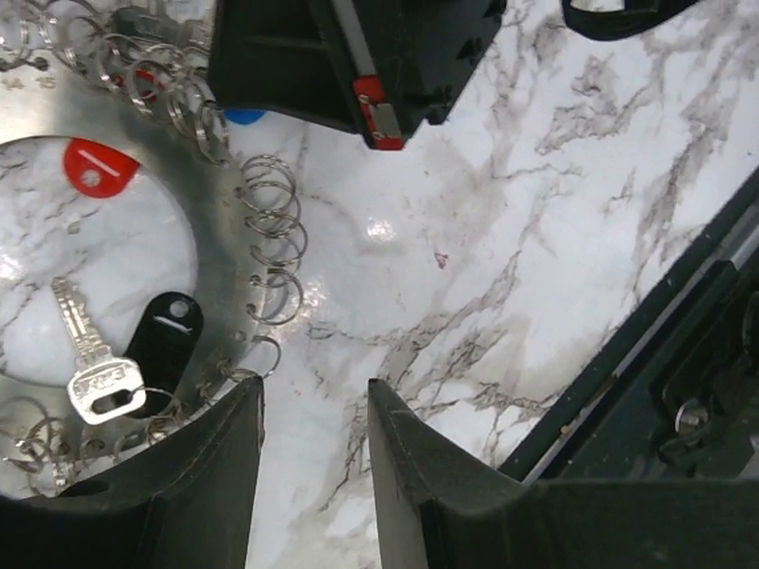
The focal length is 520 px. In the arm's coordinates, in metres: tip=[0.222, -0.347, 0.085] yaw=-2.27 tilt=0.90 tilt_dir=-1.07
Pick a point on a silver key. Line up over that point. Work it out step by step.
Silver key: at (103, 376)
Where the gripper would land: (250, 364)
Error right in the image ≈ -0.055 m
Error up in the image ≈ -0.002 m
Image right, in the arm's axes = (cos(yaw), sin(yaw)) = (cos(-2.27), sin(-2.27)) = (-0.644, -0.765)
Image up, in the arm's axes = (-sin(yaw), cos(yaw)) = (0.765, -0.644)
Move = error right · image right + error up · image up = -0.055 · (-0.644, -0.765) + (-0.002) · (0.765, -0.644) = (0.034, 0.043) m
New position = tip + move = (0.222, -0.347) + (0.034, 0.043) = (0.256, -0.304) m
Length of the move = √(0.034² + 0.043²) = 0.055 m
Lined up before moving (within 0.02 m)? 0.055 ≥ 0.02, so no
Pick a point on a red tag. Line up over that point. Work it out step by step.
Red tag: at (97, 169)
Where the gripper would land: (250, 364)
Error right in the image ≈ -0.055 m
Error up in the image ≈ 0.073 m
Image right, in the arm's axes = (cos(yaw), sin(yaw)) = (cos(-2.27), sin(-2.27)) = (-0.644, -0.765)
Image up, in the arm's axes = (-sin(yaw), cos(yaw)) = (0.765, -0.644)
Move = error right · image right + error up · image up = -0.055 · (-0.644, -0.765) + 0.073 · (0.765, -0.644) = (0.091, -0.005) m
New position = tip + move = (0.222, -0.347) + (0.091, -0.005) = (0.313, -0.352) m
Length of the move = √(0.091² + (-0.005)²) = 0.091 m
Lined up before moving (within 0.02 m)? 0.091 ≥ 0.02, so no
